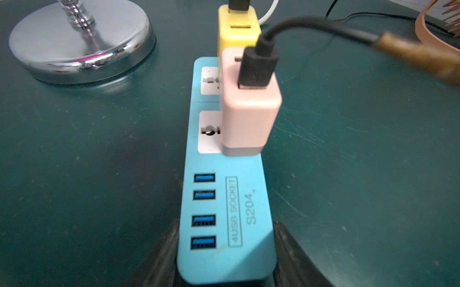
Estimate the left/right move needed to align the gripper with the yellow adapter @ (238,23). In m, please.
Right 0.006 meters.
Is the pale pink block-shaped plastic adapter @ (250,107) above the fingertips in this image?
Yes.
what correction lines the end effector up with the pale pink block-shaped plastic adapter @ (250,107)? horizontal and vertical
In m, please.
Right 0.009 meters; up 0.069 meters.
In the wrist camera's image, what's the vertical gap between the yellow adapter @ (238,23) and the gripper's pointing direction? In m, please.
Up 0.103 meters.
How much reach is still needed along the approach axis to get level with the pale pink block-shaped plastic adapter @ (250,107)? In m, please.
~0.006 meters.
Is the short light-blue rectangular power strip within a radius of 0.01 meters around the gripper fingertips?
No.
